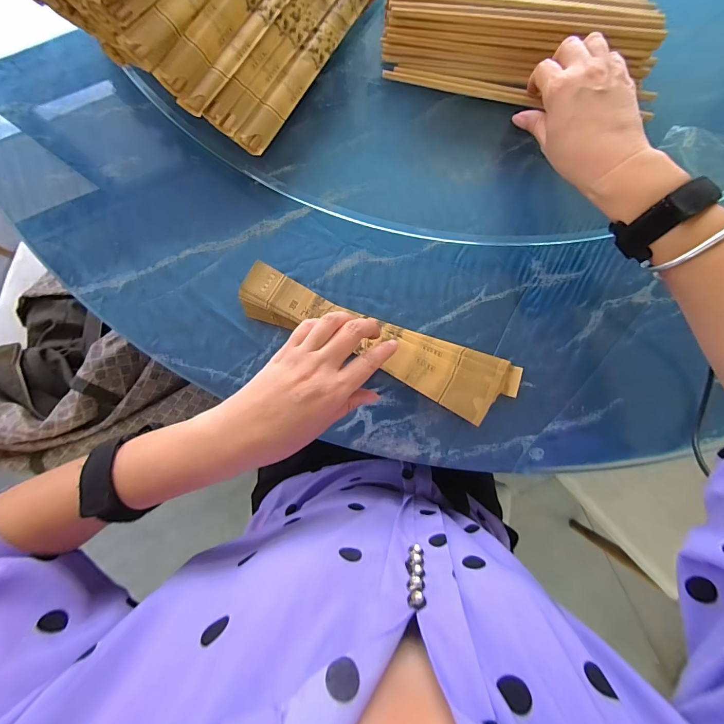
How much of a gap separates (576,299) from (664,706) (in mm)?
307

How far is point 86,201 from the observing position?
1.268 feet

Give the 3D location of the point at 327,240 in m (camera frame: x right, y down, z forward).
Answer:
(-0.035, -0.128, 0.377)

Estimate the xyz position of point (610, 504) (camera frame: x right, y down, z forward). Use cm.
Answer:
(44.4, 25.1, 64.0)

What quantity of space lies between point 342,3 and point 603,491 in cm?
79.3

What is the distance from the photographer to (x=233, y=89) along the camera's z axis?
1.082 feet

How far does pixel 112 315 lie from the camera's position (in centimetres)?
38.1

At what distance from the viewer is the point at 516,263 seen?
0.369 m

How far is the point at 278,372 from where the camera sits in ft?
0.934

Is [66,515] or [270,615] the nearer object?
[270,615]

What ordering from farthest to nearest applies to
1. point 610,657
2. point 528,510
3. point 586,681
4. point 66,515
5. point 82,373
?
point 528,510, point 82,373, point 66,515, point 610,657, point 586,681

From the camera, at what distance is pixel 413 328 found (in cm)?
36.8

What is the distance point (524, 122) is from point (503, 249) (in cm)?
11.9

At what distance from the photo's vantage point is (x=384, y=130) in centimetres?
37.6

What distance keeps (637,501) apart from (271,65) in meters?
0.819

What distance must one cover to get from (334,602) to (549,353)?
0.289 meters

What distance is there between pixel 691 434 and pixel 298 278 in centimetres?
42.2

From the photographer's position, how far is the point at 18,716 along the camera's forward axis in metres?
0.195

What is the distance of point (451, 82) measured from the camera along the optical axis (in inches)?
13.64

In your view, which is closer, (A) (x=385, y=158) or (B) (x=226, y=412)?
(B) (x=226, y=412)

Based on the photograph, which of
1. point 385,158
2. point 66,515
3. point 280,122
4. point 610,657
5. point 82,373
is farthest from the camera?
point 82,373

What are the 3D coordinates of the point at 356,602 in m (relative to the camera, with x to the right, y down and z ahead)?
(-0.003, 0.149, 0.237)

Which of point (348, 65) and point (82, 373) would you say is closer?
point (348, 65)
